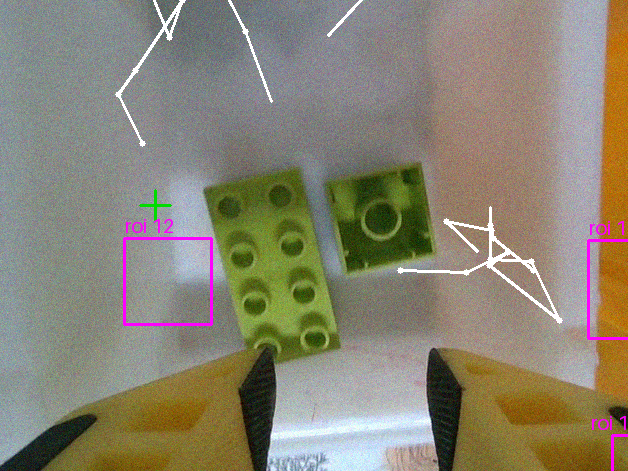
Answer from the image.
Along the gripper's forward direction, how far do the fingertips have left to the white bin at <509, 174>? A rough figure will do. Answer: The white bin at <509, 174>: 8 cm.
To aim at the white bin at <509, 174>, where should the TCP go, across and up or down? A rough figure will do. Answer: Shift 6 cm to the right and 2 cm up.
